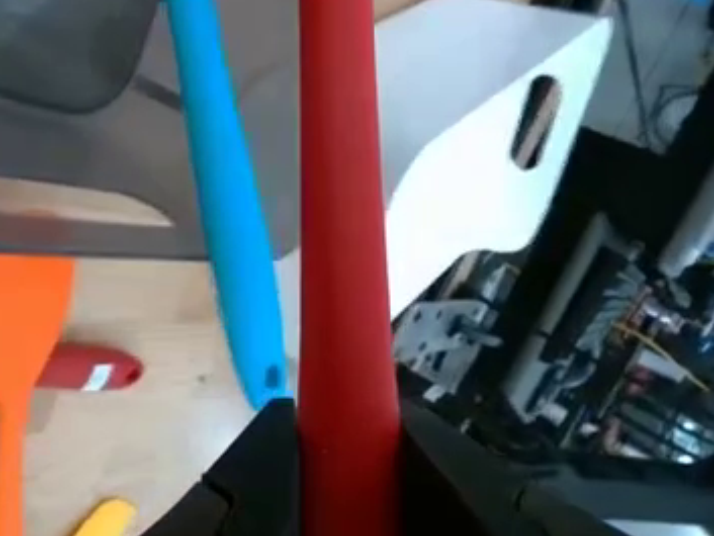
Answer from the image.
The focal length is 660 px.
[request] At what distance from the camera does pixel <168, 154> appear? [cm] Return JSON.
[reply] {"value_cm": 23.7}
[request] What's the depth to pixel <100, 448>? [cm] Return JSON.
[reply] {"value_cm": 28.0}
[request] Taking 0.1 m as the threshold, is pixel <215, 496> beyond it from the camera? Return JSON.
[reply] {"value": false}
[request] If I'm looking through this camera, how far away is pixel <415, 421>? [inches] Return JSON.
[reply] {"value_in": 3.7}
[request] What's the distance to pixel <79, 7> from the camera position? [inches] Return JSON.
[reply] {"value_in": 7.1}
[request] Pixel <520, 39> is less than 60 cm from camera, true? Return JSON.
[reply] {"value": true}
